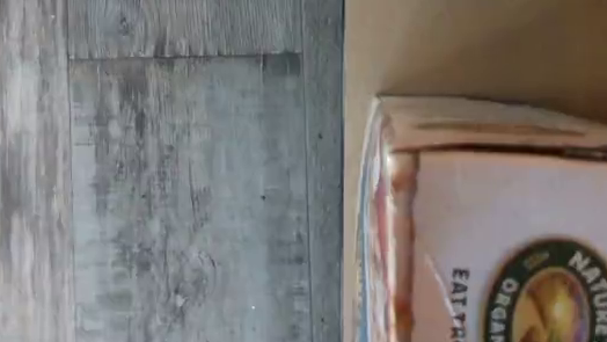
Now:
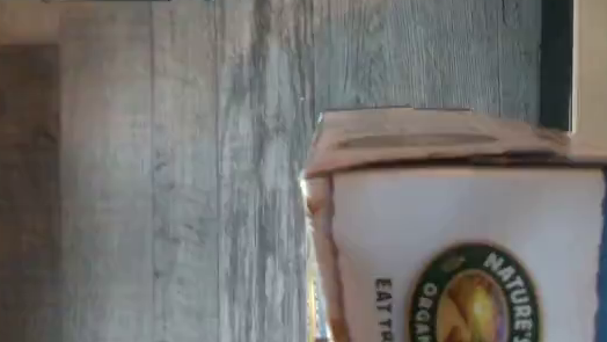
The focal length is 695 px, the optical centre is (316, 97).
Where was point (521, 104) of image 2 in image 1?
[328, 22]
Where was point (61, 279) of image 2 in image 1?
out of view
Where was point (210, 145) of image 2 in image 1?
out of view
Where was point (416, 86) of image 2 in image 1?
out of view
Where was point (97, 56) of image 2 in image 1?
out of view
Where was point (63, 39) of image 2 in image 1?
out of view
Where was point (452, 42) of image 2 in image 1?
out of view
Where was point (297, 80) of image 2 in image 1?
out of view
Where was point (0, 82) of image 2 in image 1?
out of view
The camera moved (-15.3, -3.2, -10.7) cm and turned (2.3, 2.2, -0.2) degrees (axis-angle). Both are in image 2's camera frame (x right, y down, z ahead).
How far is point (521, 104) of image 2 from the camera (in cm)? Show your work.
Same point in image 1: (328, 22)
Lens distortion: small
Without the rotation = (328, 22) rotated by (-2.3, -2.2, 0.2) degrees = (302, 50)
Shift in x = 302 − 521 = -219 px
Pixels from centre = 302 − 316 = -14 px
Depth = (focal length × move right − pixels from centre × move ahead) / shift = (695 × (-15.3) − (-14) × (-10.7)) / (-219) = (-10633.5 − 149.8) / (-219) = -10783.3 / (-219) = 49.2 cm
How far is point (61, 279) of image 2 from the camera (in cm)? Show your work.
Same point in image 1: out of view, so can't triangulate
Depth by eye ≈ 50.3 cm
